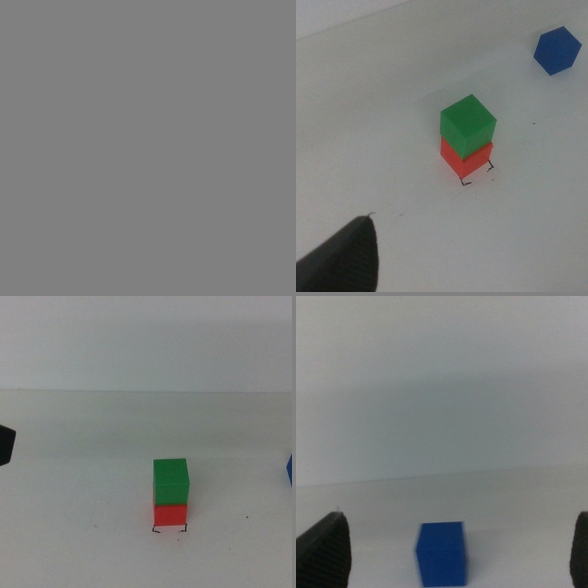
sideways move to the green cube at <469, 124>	Left by 0.012 meters
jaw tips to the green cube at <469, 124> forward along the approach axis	0.312 meters
